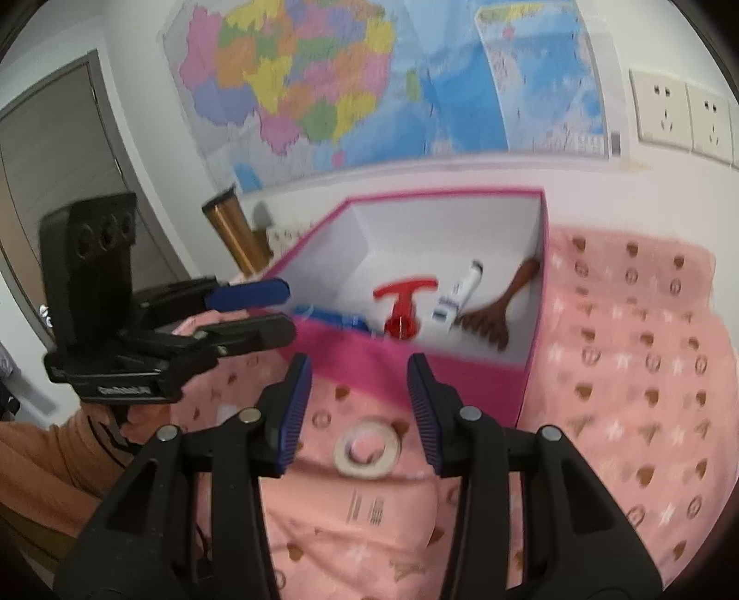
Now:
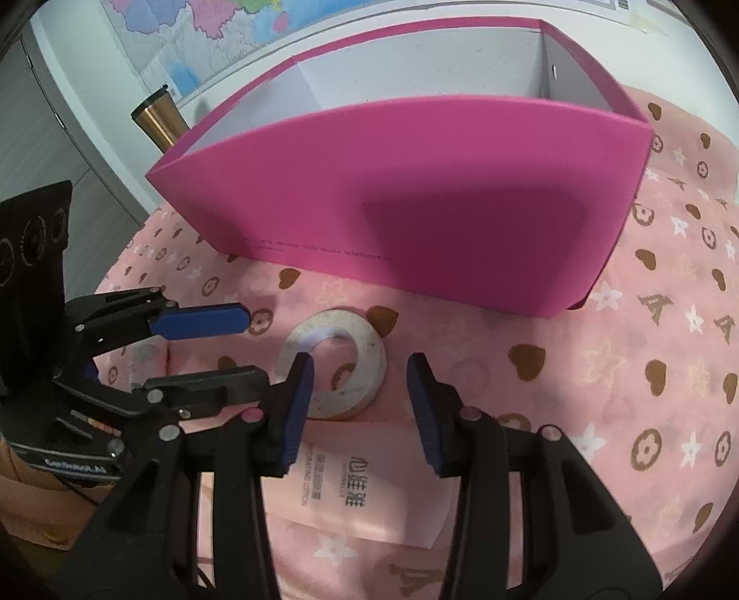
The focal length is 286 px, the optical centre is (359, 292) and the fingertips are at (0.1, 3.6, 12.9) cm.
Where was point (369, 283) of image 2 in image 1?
[394, 403]
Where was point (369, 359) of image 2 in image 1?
[391, 449]
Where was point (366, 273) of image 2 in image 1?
[394, 398]
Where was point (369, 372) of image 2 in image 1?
[390, 456]
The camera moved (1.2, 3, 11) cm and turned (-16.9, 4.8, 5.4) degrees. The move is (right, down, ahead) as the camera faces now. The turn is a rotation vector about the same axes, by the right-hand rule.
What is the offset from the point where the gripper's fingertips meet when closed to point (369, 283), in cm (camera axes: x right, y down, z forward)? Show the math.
In image 1: (394, 403)
Lens distortion: too large to triangulate
Depth by eye ≈ 16.9 cm
Right of the camera = (x − centre x) × depth / focal length = (369 − 359) × 16.9 / 286 = 0.6 cm
Down from the camera = (y − centre y) × depth / focal length = (283 − 292) × 16.9 / 286 = -0.5 cm
From the fingertips = (right, down, depth) − fingertips = (0.6, -0.5, 16.9) − (0.1, 3.6, 12.9) = (0.5, -4.1, 4.0) cm
Between the fingers? no
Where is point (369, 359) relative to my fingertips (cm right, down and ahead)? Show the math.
In image 1: (391, 449)
Lens distortion: too large to triangulate
Depth by eye ≈ 13.2 cm
Right of the camera = (x − centre x) × depth / focal length = (369 − 359) × 13.2 / 286 = 0.5 cm
Down from the camera = (y − centre y) × depth / focal length = (359 − 292) × 13.2 / 286 = 3.1 cm
From the fingertips = (right, down, depth) − fingertips = (0.5, 3.1, 13.2) − (0.1, 3.6, 12.9) = (0.4, -0.5, 0.3) cm
Between the fingers? yes
